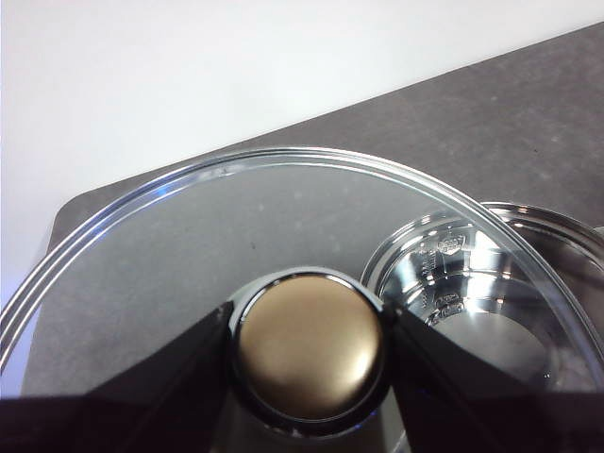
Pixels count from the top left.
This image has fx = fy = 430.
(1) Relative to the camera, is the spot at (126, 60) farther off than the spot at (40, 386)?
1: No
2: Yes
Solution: 2
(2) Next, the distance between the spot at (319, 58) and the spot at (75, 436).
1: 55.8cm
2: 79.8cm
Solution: 2
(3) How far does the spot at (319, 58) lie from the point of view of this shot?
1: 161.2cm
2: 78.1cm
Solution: 2
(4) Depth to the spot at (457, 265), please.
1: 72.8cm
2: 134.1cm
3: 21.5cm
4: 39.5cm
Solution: 4
